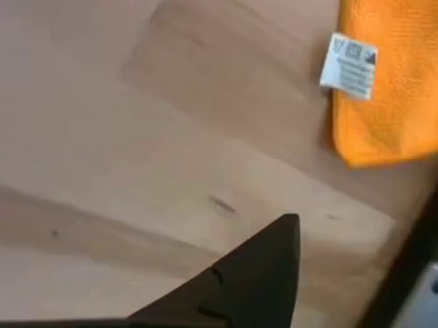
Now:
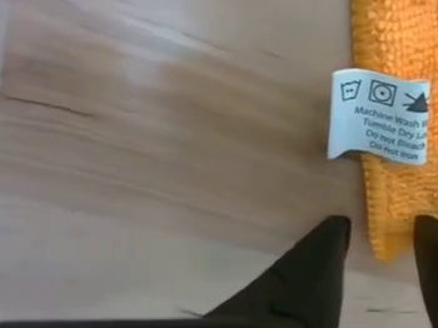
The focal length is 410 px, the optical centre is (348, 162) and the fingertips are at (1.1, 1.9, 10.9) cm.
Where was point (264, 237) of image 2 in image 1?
[276, 146]
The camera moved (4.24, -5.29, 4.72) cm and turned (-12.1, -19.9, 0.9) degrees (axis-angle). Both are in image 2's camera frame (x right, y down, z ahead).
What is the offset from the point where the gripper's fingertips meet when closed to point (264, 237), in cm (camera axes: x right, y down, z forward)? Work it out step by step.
Match in image 1: (276, 146)
Lens distortion: small
With the camera's turn undone = (276, 146) rotated by (12.1, 19.9, -0.9) degrees = (419, 56)
Parallax in y = 56 - 237 = -181 px
Pixels from centre = 56 - 162 = -106 px
Depth = (focal length · move down - pixels from centre · move ahead) / parallax = (410 · (-5.29) - (-106) · 4.72) / (-181) = (-2168.9 - (-500.32)) / (-181) = -1668.58 / (-181) = 9.2 cm
Right of the camera = (x - centre x) · depth / focal length = (264 - 348) · 9.2 / 410 = -1.9 cm
Down from the camera = (y - centre y) · depth / focal length = (237 - 162) · 9.2 / 410 = 1.7 cm
Offset = (right, down, depth) - fingertips = (-1.9, 1.7, 9.2) - (1.1, 1.9, 10.9) = (-3.0, -0.2, -1.7) cm
Would the fingertips close on that exact spot? maybe
